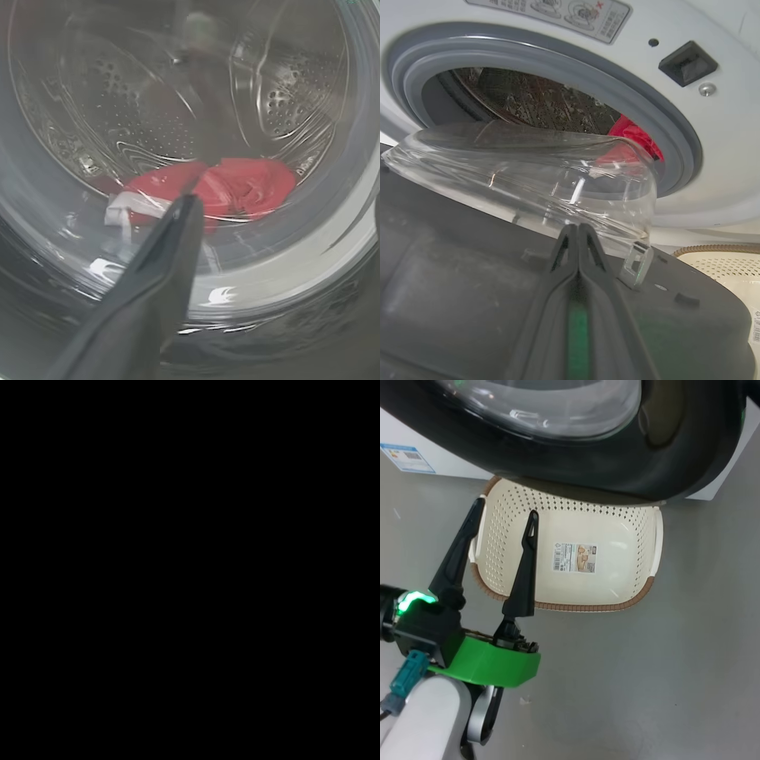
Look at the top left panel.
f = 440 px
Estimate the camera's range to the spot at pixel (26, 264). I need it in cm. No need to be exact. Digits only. 39
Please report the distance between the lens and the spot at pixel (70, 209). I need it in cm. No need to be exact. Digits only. 41
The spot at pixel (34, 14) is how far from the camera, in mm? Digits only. 341
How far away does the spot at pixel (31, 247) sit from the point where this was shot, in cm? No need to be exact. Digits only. 39
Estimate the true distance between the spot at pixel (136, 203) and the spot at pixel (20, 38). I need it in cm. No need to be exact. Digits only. 17
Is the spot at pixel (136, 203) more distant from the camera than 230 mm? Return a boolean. True
